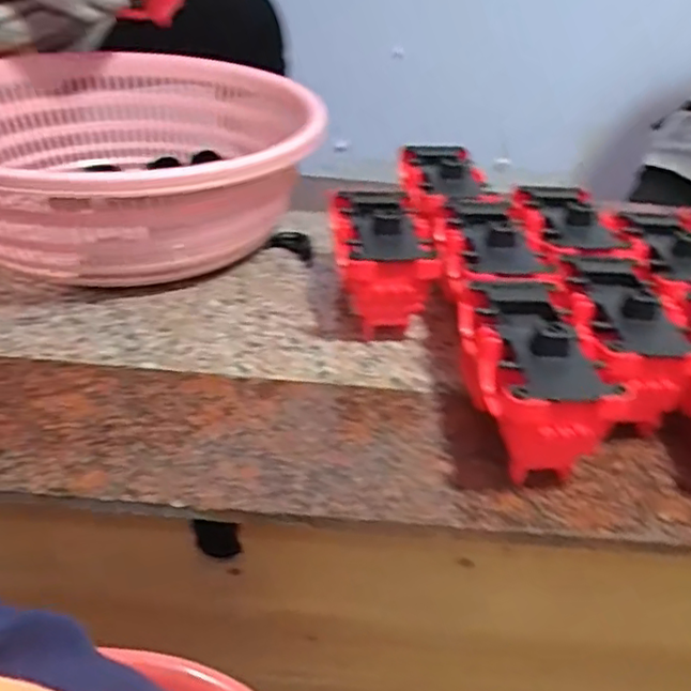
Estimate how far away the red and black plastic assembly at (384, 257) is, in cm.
62.4
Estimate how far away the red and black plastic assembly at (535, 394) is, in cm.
49.3
